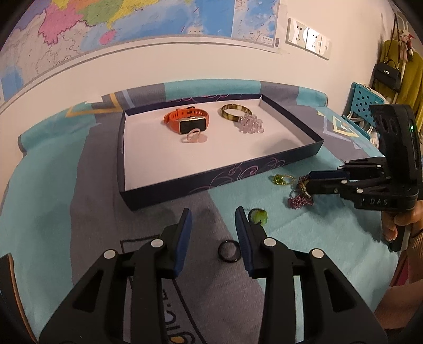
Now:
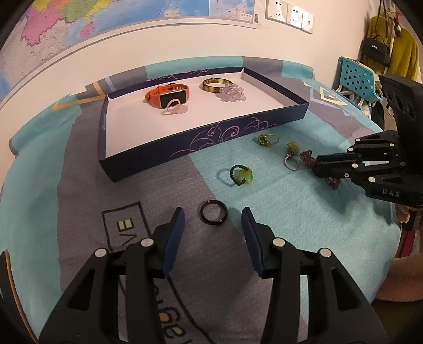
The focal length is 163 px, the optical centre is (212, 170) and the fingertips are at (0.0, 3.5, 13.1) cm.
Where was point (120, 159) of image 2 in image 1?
[140, 192]
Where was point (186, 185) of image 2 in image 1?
[204, 222]
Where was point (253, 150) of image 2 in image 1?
[269, 190]
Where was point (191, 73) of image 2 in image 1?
[210, 98]
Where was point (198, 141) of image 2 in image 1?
[218, 180]
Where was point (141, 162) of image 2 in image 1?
[161, 195]
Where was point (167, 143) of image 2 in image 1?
[189, 180]
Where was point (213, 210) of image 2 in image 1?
[229, 249]
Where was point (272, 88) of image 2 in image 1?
[288, 120]
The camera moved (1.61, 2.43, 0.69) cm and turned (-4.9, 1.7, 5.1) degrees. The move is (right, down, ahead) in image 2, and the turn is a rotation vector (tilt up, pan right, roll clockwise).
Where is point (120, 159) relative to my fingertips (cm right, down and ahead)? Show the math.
Match in image 1: (140, 192)
Lens distortion: too large to triangulate
Depth ≈ 13.0 cm
Right of the camera ≈ -8.3 cm
Down from the camera ≈ -1.0 cm
Offset = (right, down, depth) - fingertips = (-8.3, -1.0, 13.0) - (0.0, 3.5, 13.1) = (-8.3, -4.5, -0.1) cm
Between the fingers? no
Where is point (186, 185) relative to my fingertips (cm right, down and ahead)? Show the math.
Match in image 1: (204, 222)
Lens distortion: too large to triangulate
Depth ≈ 14.7 cm
Right of the camera = (x - centre x) × depth / focal length = (186 - 212) × 14.7 / 163 = -2.3 cm
Down from the camera = (y - centre y) × depth / focal length = (185 - 170) × 14.7 / 163 = 1.4 cm
Offset = (right, down, depth) - fingertips = (-2.3, 1.4, 14.7) - (0.0, 3.5, 13.1) = (-2.3, -2.1, 1.6) cm
Between the fingers? no
